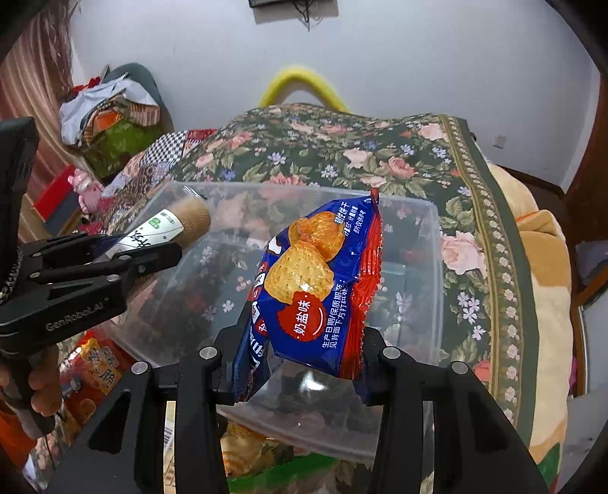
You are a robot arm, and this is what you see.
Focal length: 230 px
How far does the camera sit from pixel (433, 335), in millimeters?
Pixel (433, 335) sits about 93 millimeters away.
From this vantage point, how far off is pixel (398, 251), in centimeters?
Roughly 19.6 centimeters from the viewpoint.
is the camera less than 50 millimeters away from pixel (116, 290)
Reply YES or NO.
NO.
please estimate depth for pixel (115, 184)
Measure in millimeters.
It's about 752 millimeters away.
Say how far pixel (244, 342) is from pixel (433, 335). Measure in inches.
Estimated: 3.4 inches.
